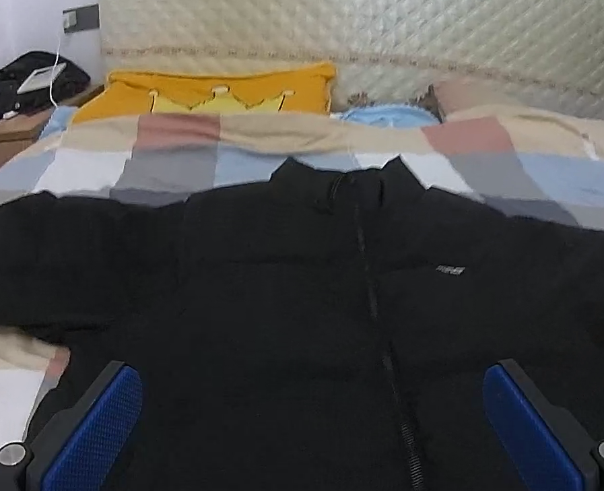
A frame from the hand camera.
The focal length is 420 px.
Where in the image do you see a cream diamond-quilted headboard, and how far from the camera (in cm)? column 374, row 9, 97.2 cm
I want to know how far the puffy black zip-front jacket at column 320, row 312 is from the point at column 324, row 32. 88.7 cm.
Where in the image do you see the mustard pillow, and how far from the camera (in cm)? column 213, row 90, 92.6 cm
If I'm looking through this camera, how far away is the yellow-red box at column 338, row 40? I don't see any yellow-red box in this image.
